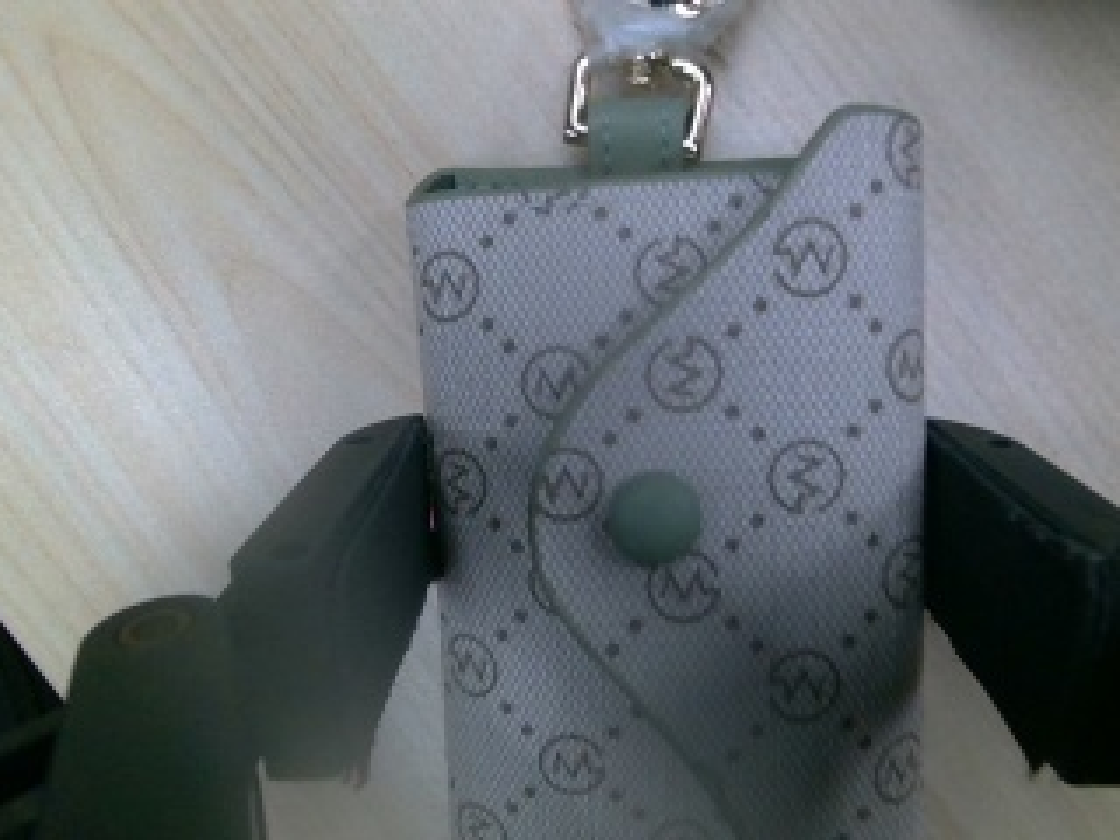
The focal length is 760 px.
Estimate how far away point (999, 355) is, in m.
0.107
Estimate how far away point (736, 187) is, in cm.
8.6
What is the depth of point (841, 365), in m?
0.085
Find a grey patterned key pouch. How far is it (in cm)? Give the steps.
Location: (670, 313)
Edge pixels: (439, 474), (922, 474)
Size in the image = 922 - 439 = 483 px
Actual size ≈ 5.3 cm
Depth = focal length × actual size / size in the image = 760 × 5.3 / 483 = 8.3 cm
